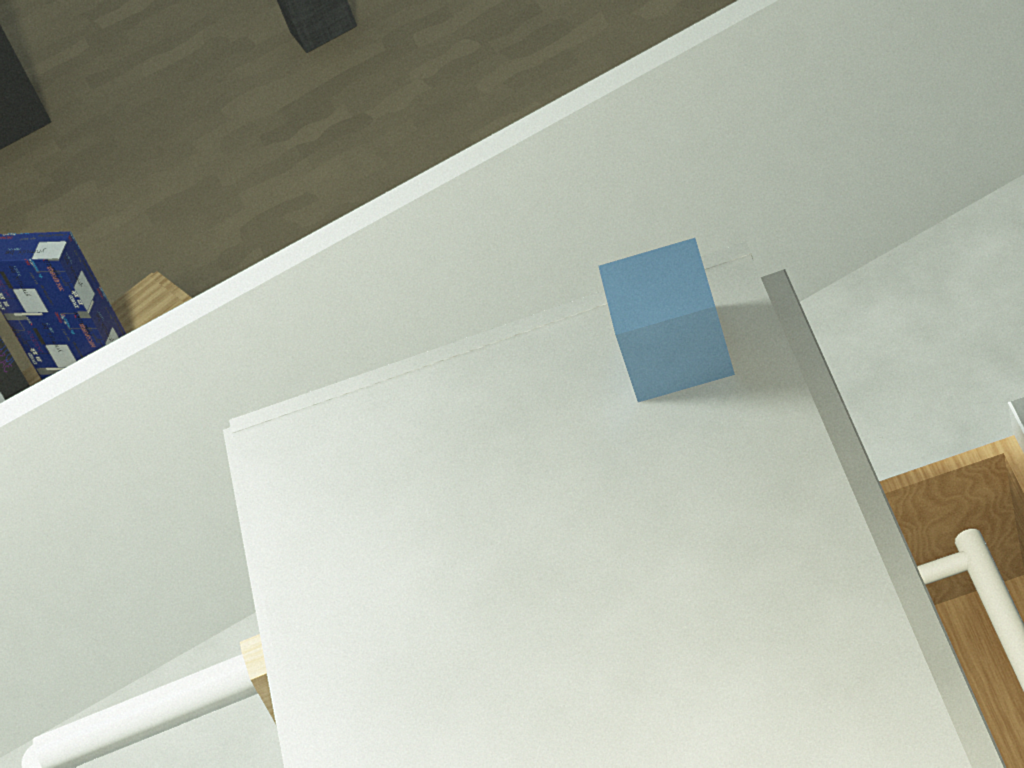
(1) Tell me the distance from the viewpoint to the cube at pixel (665,320). No need to be exact.
Solution: approximately 0.9 meters
(2) what depth is the surface at (355,274) at
No need to be exact.
Solution: approximately 1.7 meters
(3) Give me the range from the camera to the surface at (84,446). No need to be exact.
Solution: approximately 1.6 meters
